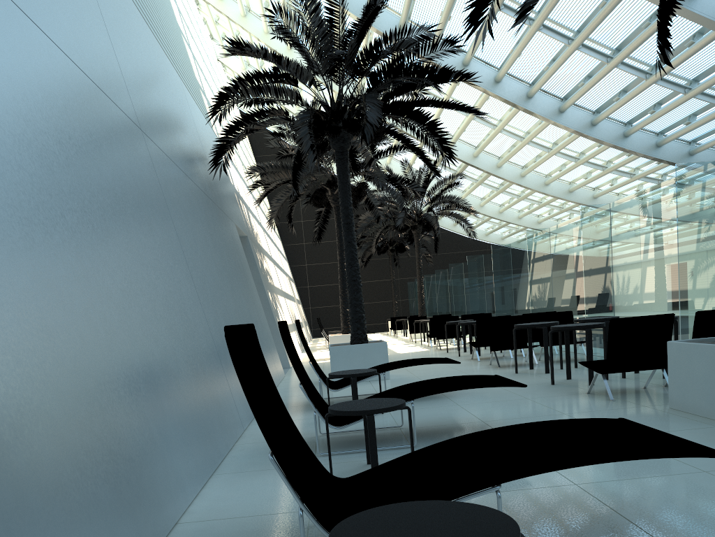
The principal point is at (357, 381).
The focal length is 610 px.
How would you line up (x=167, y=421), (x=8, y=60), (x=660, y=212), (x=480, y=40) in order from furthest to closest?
(x=480, y=40), (x=660, y=212), (x=167, y=421), (x=8, y=60)

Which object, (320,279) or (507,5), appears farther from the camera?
(320,279)

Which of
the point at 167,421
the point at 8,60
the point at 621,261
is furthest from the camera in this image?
the point at 621,261

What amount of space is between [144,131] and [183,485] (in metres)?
4.17

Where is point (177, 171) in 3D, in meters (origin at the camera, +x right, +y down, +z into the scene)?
(-2.25, -2.62, 7.60)

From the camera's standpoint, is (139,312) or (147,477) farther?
(139,312)

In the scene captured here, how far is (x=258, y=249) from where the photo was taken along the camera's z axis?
16.4 m

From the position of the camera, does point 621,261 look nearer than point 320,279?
Yes

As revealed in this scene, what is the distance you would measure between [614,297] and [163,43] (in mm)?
8761

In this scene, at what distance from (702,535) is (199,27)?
946 inches

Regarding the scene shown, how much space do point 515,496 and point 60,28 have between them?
4640 millimetres

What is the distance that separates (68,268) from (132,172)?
242 centimetres

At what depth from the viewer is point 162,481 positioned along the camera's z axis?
11.9 ft

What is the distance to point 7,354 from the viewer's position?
7.83 ft

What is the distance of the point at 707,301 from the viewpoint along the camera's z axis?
766 cm

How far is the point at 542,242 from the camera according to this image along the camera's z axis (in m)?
13.2

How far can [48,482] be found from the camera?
2388 mm

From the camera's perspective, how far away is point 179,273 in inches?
232

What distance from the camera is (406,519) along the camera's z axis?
6.16ft

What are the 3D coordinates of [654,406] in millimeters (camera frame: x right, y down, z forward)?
(2938, 243, 6020)

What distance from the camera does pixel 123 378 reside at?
3.53 m

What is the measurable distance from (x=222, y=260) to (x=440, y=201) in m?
16.5

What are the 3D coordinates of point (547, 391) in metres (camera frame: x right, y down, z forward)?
(2.37, 0.12, 7.62)
